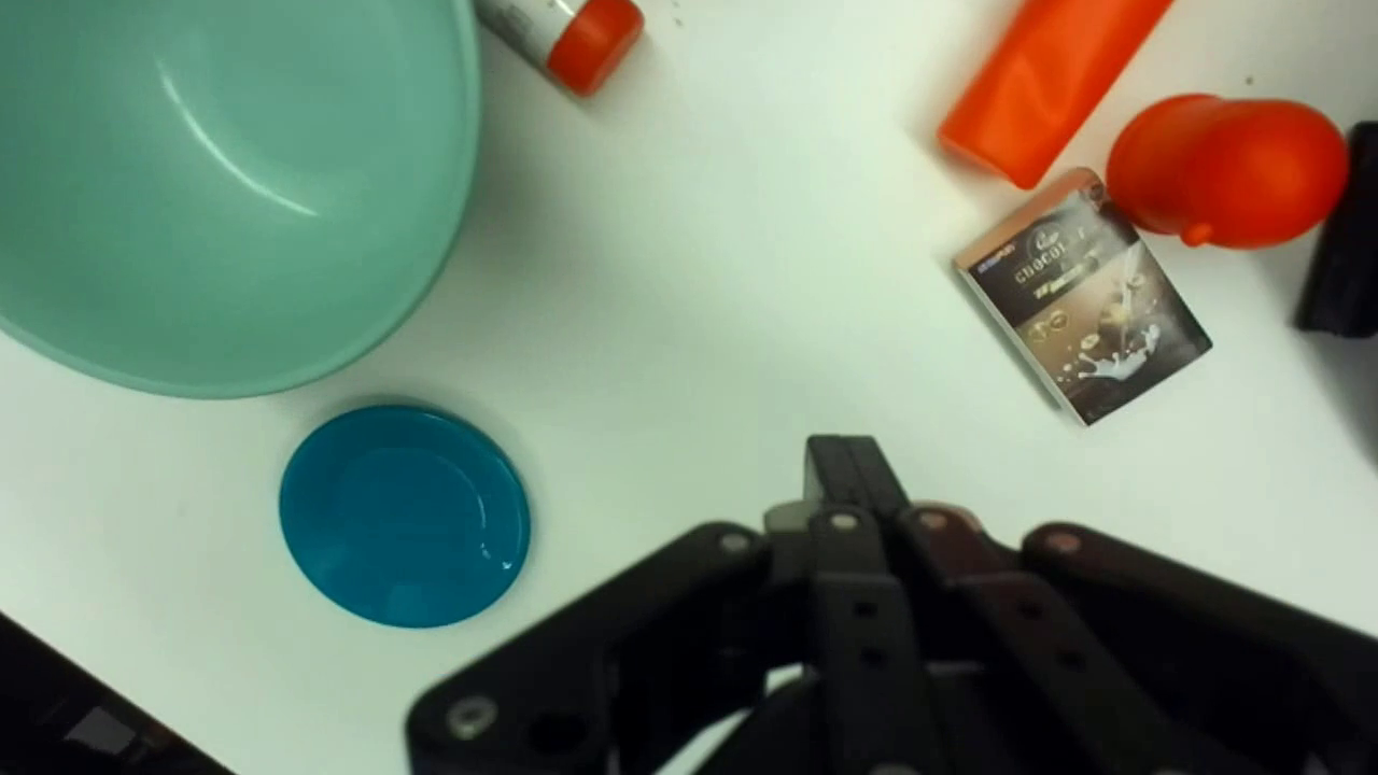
* **farther from camera (the bowl vs the small blue disc):** The small blue disc
* **the small blue disc physical width:** 10.1 centimetres
* **physical length of the chocolate box:** 7.8 centimetres
* **the chocolate box width (real):** 5.4 centimetres
* **the chocolate box z-depth:** 26.6 centimetres
